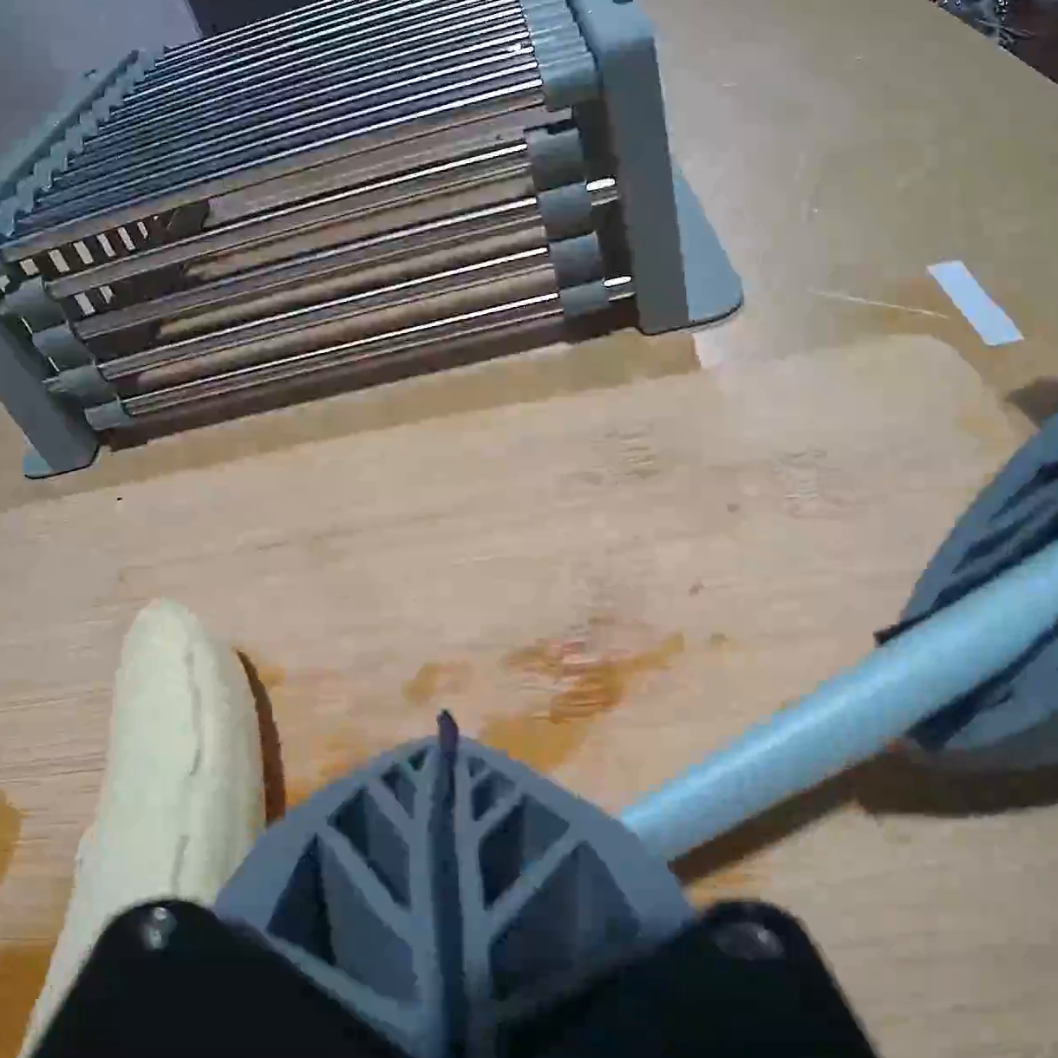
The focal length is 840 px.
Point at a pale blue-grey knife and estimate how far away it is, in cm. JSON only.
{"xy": [826, 727], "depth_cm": 10.9}
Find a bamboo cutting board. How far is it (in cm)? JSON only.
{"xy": [586, 535], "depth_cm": 18.8}
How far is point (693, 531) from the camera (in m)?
0.181
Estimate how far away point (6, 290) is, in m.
0.260
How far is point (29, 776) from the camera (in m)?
0.181
